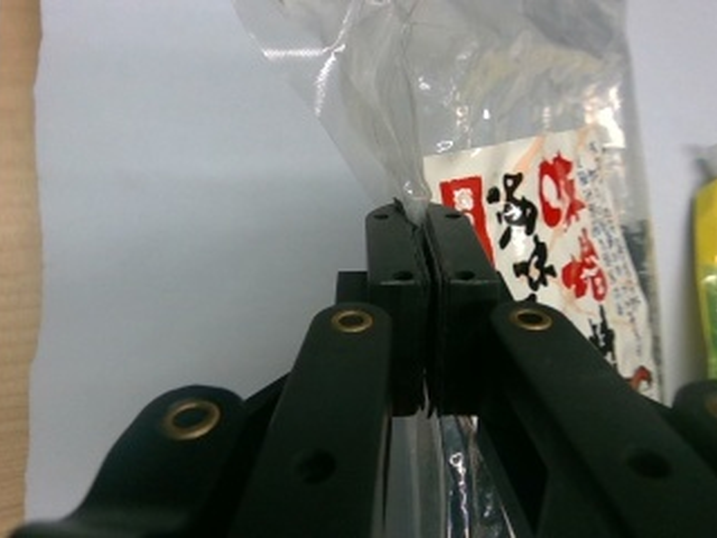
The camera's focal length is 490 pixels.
From the camera's point of view, is the spot at (682, 184) or the spot at (227, 348) farther away? The spot at (682, 184)
From the camera's point of view, is the spot at (444, 397) or the spot at (668, 193) farther away? The spot at (668, 193)
From the camera's point of view, is the spot at (48, 153) or the spot at (561, 348) farther away? The spot at (48, 153)
